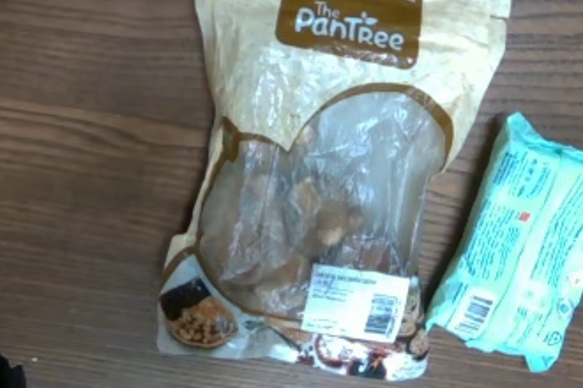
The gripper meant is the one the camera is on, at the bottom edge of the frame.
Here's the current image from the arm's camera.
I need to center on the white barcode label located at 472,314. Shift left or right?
Right, I think.
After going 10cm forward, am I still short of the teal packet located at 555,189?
yes
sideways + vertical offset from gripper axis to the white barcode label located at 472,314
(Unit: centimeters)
Go 9.4cm to the right and 12.5cm down.
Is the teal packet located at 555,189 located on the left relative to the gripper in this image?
no
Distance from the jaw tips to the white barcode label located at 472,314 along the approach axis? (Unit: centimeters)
17.1cm ahead.
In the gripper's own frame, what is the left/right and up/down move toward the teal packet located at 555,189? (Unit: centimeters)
Move the gripper 13.3cm to the right and 6.0cm down.
